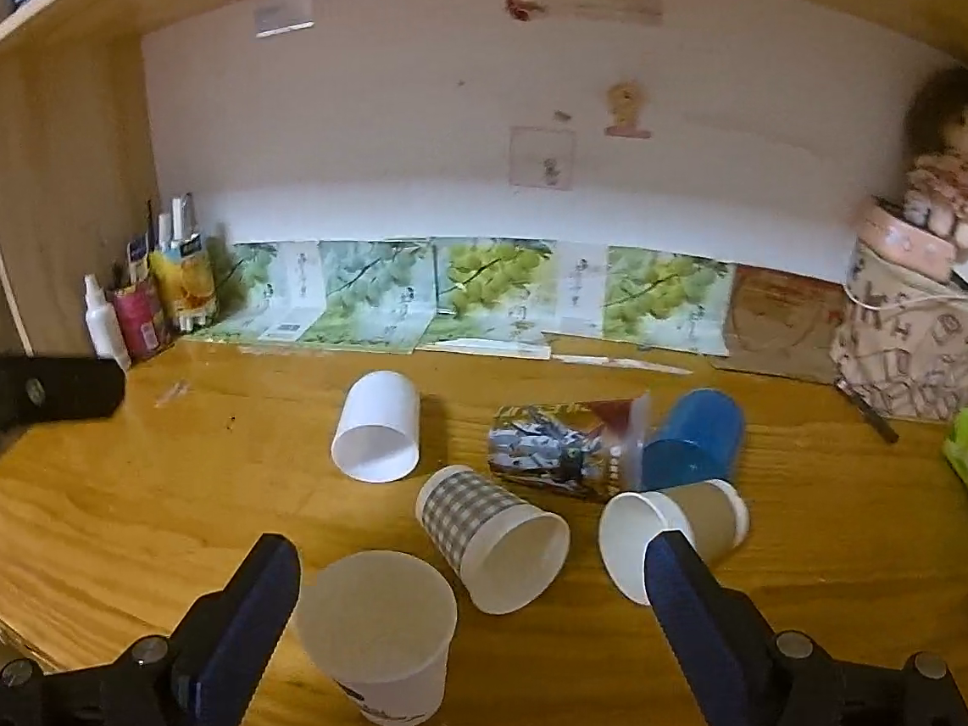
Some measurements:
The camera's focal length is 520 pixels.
gripper opening for the white cup seen at [378, 427] (centimeters): 6
distance the blue cup seen at [696, 448] to the dark logo seen at [354, 694] (centimeters): 27
depth reading for the dark logo seen at [354, 694] (centimeters): 21
the printed cup seen at [555, 448] camera range (centimeters): 36
nearest to cam (the checked cup seen at [492, 536]|the blue cup seen at [696, 448]): checked cup
distance camera to the patterned bag seen at [915, 334] (centimeters): 40
